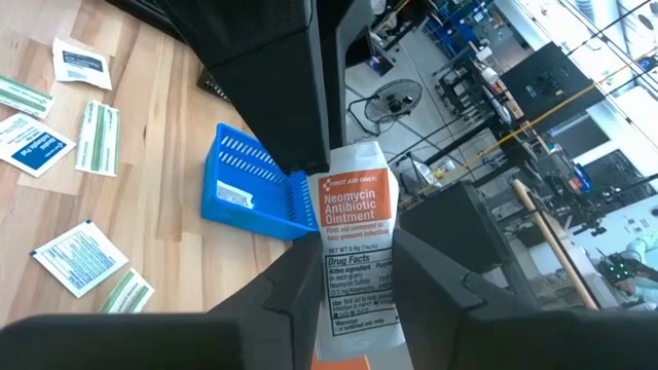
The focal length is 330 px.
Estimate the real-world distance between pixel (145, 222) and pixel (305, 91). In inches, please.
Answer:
Straight line: 12.1 inches.
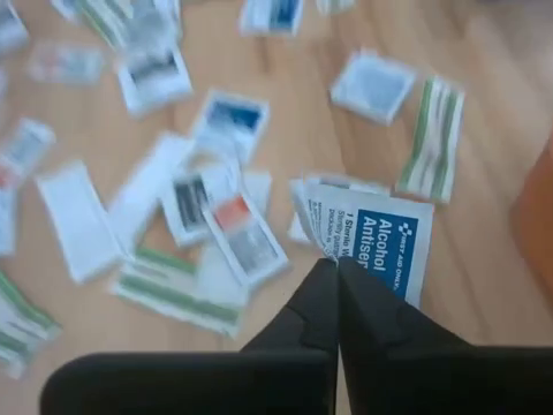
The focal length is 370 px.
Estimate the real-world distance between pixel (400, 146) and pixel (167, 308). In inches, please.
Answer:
Straight line: 7.1 inches.
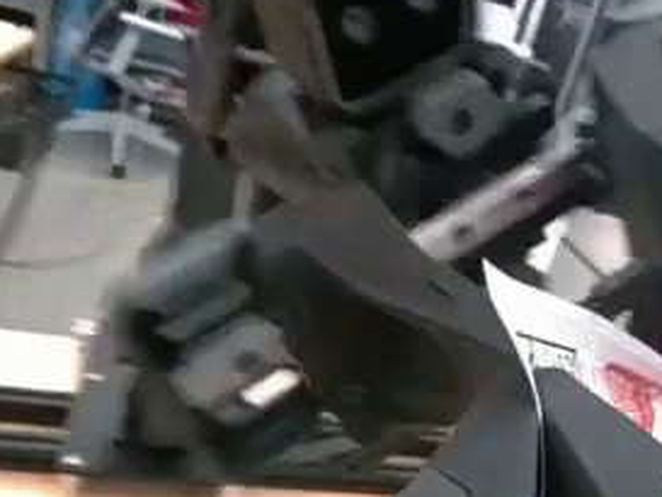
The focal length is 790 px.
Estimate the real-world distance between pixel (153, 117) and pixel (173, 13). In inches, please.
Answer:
Straight line: 18.9 inches.
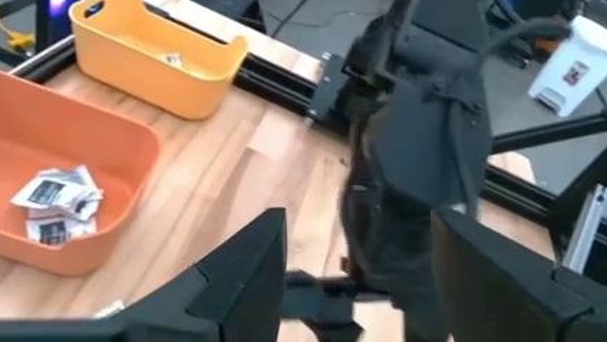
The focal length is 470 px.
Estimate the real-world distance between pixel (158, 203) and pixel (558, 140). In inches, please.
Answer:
Straight line: 20.6 inches.
